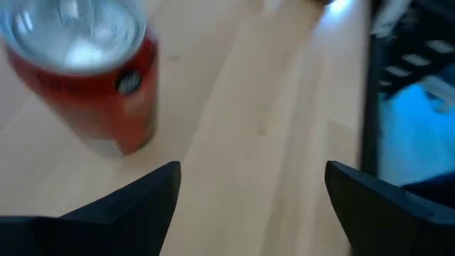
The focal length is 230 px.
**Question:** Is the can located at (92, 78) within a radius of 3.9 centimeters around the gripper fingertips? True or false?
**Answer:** false

